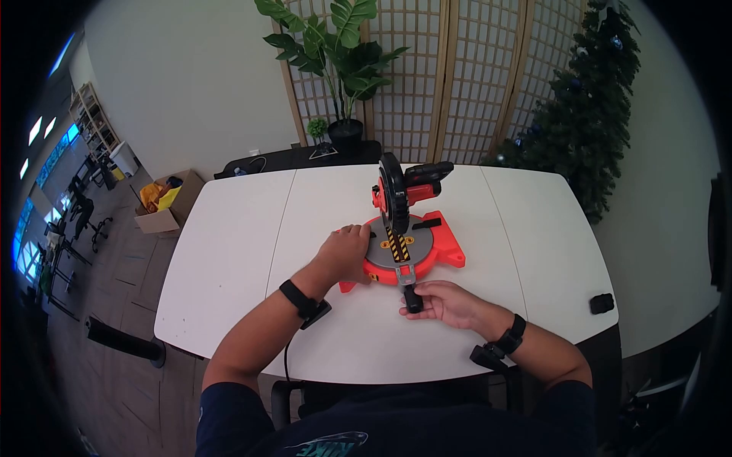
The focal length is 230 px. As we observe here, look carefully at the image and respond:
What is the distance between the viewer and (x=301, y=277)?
1.138 ft

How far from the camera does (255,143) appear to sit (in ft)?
4.378

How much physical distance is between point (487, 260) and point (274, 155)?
1.260 meters

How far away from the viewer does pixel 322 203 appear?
0.695m

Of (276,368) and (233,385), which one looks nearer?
(233,385)

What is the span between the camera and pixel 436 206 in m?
0.601

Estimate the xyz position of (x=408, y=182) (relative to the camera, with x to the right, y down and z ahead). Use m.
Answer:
(0.056, -0.075, 0.340)

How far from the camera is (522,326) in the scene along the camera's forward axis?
0.980 feet

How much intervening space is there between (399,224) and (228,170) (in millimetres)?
1364

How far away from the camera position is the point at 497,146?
3.968 feet

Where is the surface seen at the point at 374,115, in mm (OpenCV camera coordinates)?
(17, -638, 1161)

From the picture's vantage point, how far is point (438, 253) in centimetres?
45.3

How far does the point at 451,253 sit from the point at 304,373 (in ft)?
1.255

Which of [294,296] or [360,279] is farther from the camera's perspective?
[360,279]

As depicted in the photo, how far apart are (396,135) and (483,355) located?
1220 mm

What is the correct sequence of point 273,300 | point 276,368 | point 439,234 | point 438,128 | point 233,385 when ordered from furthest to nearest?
1. point 438,128
2. point 439,234
3. point 276,368
4. point 273,300
5. point 233,385

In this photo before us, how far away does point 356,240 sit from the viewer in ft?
1.396

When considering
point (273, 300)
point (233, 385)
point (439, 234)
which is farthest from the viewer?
point (439, 234)

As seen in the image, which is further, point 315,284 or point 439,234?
point 439,234

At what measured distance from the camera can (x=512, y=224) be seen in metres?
0.564

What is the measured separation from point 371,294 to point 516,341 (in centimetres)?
30.8

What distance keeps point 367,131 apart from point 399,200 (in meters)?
1.059

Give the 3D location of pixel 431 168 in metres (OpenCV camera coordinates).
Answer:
(0.087, -0.093, 0.323)
